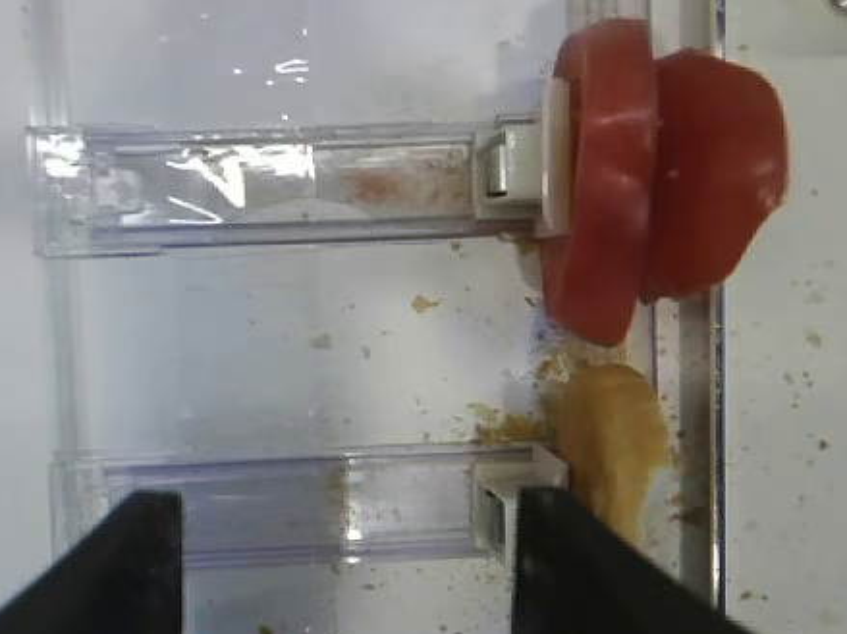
L/R offset from the jaws to the tomato slice at pixel (722,172):
Right: 8.9 centimetres.
hand-cam up/down offset from the tool axis to the tomato slice at pixel (722,172):
Up: 2.5 centimetres.
